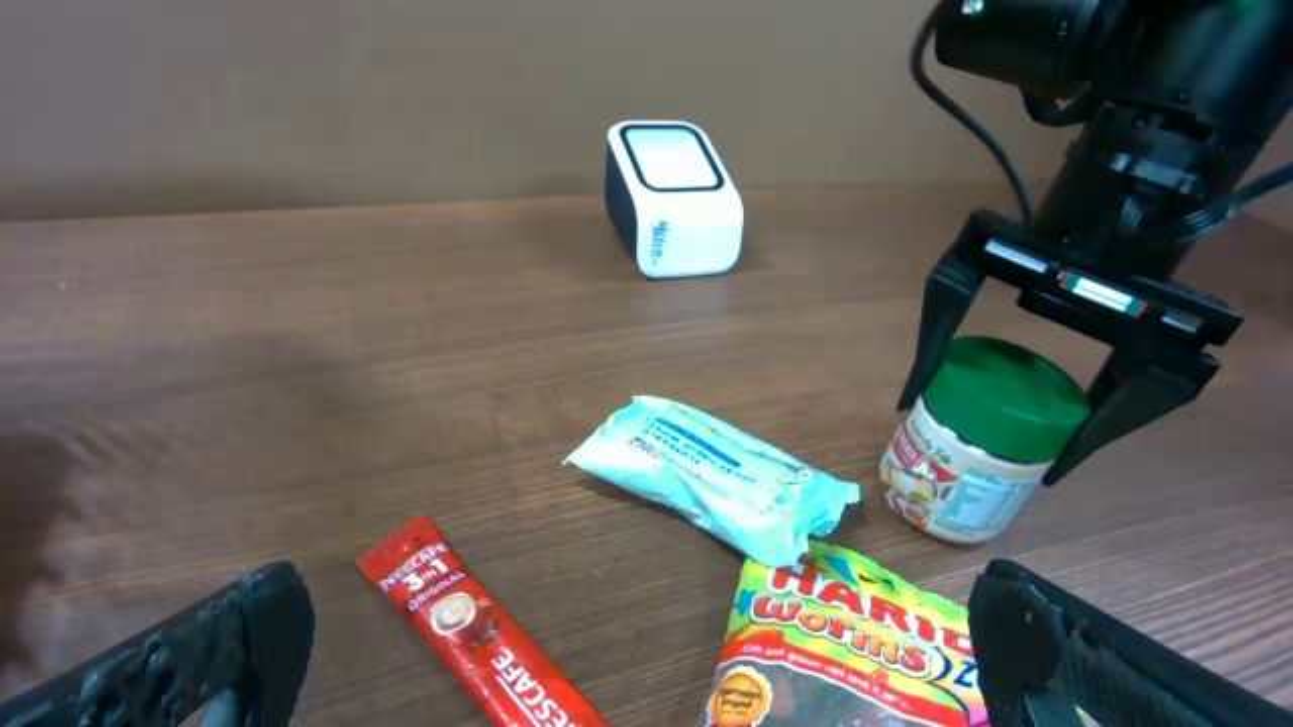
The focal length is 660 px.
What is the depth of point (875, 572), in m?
0.30
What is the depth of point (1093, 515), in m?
0.35
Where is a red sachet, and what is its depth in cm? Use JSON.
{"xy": [514, 679], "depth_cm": 23.9}
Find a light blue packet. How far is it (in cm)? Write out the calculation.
Pixel: (675, 455)
Endpoints: (602, 426), (829, 532)
Size in the image = sqrt((829 - 602)^2 + (532 - 426)^2) = 251 px
True size ≈ 12.1 cm
Distance = focal length * true size / size in the image = 660 * 12.1 / 251 = 31.8 cm
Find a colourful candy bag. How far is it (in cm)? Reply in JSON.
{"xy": [845, 647], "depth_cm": 24.4}
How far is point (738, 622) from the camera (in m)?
0.26
